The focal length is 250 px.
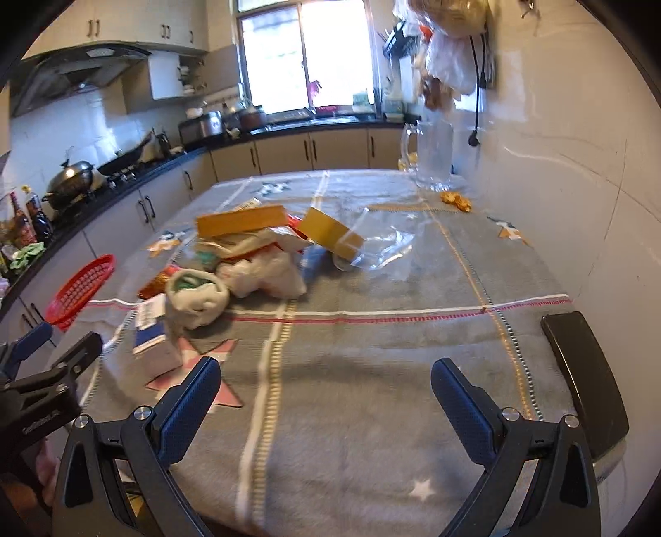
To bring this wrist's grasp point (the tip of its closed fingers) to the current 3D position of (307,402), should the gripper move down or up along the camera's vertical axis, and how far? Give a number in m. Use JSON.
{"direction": "down", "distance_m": 0.048}

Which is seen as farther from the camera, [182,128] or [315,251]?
[182,128]

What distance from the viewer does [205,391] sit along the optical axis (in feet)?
0.289

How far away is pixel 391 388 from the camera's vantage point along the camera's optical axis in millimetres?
169

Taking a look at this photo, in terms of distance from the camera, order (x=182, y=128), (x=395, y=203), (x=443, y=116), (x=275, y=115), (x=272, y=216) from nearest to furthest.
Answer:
(x=272, y=216)
(x=395, y=203)
(x=443, y=116)
(x=182, y=128)
(x=275, y=115)

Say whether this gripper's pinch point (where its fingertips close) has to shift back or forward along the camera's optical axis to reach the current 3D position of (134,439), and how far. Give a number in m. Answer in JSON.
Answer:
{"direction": "back", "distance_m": 0.082}

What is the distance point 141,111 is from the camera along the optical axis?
1.191 meters

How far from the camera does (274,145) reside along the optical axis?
1.462m

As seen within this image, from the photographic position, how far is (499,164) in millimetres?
524

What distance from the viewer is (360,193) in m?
0.479

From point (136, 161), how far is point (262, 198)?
4.023ft

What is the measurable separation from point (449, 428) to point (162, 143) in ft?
7.118

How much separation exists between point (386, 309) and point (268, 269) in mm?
118

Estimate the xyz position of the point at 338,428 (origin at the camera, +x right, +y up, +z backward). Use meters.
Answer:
(0.009, -0.096, -0.150)

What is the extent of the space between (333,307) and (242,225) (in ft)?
0.430

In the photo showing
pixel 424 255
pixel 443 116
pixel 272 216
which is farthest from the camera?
pixel 443 116

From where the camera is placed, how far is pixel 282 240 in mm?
244

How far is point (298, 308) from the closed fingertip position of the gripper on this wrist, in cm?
12.2

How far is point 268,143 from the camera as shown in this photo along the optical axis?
1.454 metres

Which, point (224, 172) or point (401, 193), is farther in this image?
point (224, 172)

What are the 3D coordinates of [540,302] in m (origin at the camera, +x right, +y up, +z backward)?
(0.243, -0.019, -0.211)

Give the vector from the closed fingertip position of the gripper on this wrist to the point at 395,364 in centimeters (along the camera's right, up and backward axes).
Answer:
(5.2, -2.3, -5.1)

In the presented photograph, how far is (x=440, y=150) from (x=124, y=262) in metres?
0.665

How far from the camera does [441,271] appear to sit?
0.275m

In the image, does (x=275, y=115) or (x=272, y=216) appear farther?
(x=275, y=115)

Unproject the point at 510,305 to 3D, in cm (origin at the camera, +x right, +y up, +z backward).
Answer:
(19.4, -2.1, -21.6)

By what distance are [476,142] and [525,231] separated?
1.214 ft
